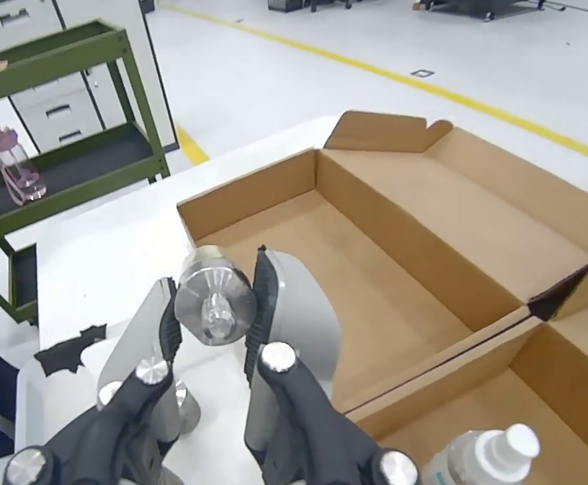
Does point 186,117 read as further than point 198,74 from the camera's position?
No

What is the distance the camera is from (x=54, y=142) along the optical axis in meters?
1.645

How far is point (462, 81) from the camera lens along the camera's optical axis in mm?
2219

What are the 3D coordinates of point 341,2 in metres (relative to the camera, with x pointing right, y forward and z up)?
(0.472, 3.954, 2.522)

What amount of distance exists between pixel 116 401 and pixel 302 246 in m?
0.387

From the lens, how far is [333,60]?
8.843 ft

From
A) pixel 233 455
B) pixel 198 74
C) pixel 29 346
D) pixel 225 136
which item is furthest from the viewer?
pixel 198 74

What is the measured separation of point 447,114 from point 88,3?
5.828 feet

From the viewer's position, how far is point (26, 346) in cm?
101.7

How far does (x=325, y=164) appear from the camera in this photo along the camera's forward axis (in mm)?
493

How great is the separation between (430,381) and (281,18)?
166.42 inches

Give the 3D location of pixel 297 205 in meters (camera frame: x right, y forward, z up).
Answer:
(0.000, 0.512, 0.051)

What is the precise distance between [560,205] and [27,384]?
60.9 centimetres

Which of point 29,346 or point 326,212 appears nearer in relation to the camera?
point 326,212

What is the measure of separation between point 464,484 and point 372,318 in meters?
0.194

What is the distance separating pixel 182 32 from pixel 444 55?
2785 millimetres

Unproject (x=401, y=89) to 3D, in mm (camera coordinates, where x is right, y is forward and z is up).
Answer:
(599, 2215, 879)

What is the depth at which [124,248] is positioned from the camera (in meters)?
0.482

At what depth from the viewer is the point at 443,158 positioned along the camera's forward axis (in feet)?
1.906

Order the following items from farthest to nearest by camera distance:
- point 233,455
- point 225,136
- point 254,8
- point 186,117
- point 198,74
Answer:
point 254,8 > point 198,74 > point 186,117 > point 225,136 > point 233,455

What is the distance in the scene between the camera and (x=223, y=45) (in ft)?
10.856

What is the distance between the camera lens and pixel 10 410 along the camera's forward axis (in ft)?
2.454

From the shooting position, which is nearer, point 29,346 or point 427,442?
point 427,442
